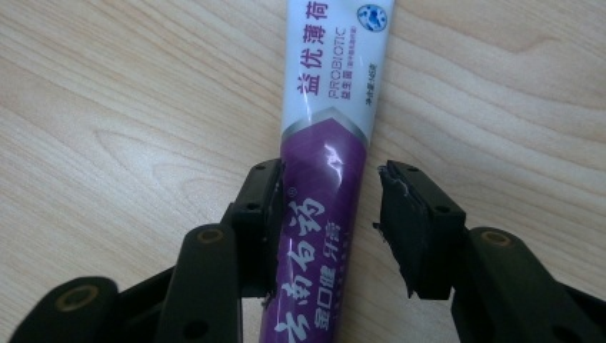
What's nearer the camera in this picture, the spot at pixel 496,96 or the spot at pixel 249,282? the spot at pixel 249,282
The spot at pixel 429,245 — depth (centimetres)? Round it. 7 cm
Checking: how far is the spot at pixel 186,66 from my camera right now (centimetres)? Round it. 14 cm
The spot at pixel 366,203 nearer to the lens than the spot at pixel 265,180? Reply YES or NO. NO
Please estimate how far the spot at pixel 429,245 lies from the spot at pixel 496,96. Report lengths in centimetres. Round it. 9 cm
Let me know the depth of the spot at pixel 540,90. Report lengths in centimetres. Round it. 13 cm
